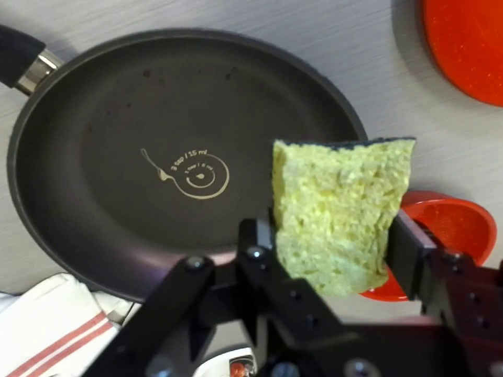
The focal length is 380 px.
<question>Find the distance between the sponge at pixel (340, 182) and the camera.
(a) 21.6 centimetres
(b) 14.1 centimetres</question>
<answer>(b)</answer>
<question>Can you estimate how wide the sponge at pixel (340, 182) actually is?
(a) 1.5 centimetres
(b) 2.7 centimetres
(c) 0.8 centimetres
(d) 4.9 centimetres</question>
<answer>(d)</answer>
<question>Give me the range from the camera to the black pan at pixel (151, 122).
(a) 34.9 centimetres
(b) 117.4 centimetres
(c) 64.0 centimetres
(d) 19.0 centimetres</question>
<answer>(a)</answer>
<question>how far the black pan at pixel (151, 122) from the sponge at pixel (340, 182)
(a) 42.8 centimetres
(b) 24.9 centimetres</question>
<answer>(b)</answer>
